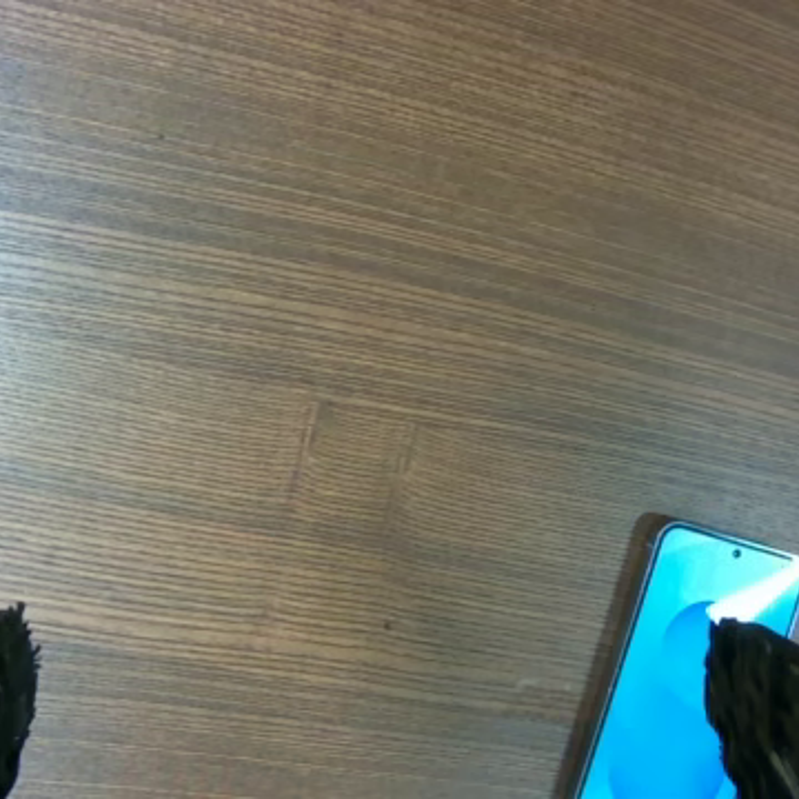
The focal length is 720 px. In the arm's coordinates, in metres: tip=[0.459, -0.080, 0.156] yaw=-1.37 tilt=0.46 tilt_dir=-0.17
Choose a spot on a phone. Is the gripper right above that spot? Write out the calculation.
Phone: pixel (715, 578)
Spot straight below the gripper: (297, 482)
Gap right in the image ≈ 0.166 m
Gap up in the image ≈ -0.040 m
Image right, in the arm's axes = (cos(yaw), sin(yaw)) = (cos(-1.37), sin(-1.37)) = (0.199, -0.980)
Image up, in the arm's axes = (-sin(yaw), cos(yaw)) = (0.980, 0.199)
Move = gap right × image right + gap up × image up = 0.166 × (0.199, -0.980) + (-0.040) × (0.980, 0.199) = (-0.006, -0.171) m
Goal = tip + move = (0.459, -0.080) + (-0.006, -0.171) = (0.453, -0.251) m
Length of the move = √((-0.006)² + (-0.171)²) = 0.171 m
Lined up (within 0.02 m)? 0.171 ≥ 0.02, so no
